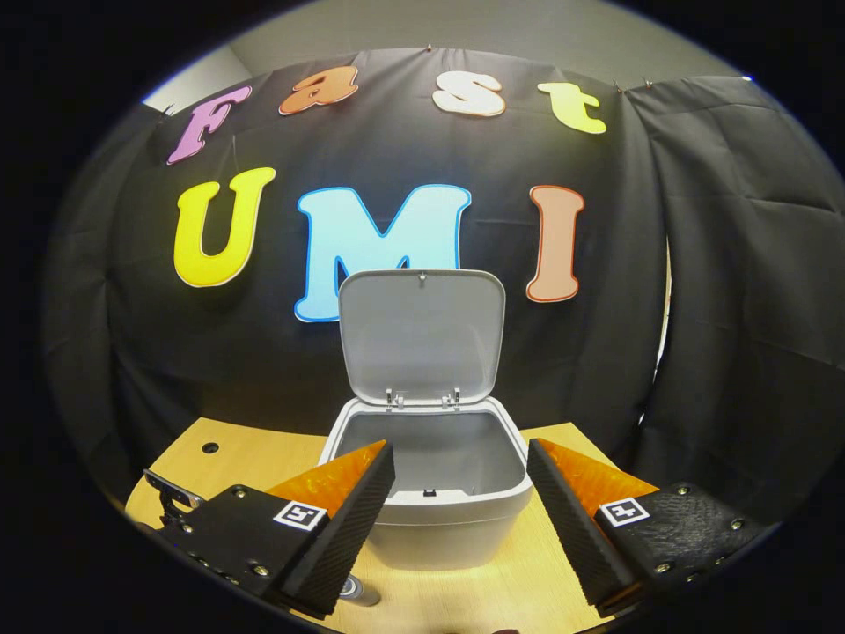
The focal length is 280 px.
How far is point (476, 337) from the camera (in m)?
0.323
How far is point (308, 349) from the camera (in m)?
0.526
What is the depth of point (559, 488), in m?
0.091
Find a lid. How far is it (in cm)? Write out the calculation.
Location: (418, 315)
Opposite edges: (342, 336), (501, 338)
Apparent span = sqrt((501 - 342)**2 + (338 - 336)**2) = 159 px
Physical span ~ 18.3 cm
Distance from the camera = focal length * physical span / apparent span = 280 * 18.3 / 159 = 32.2 cm
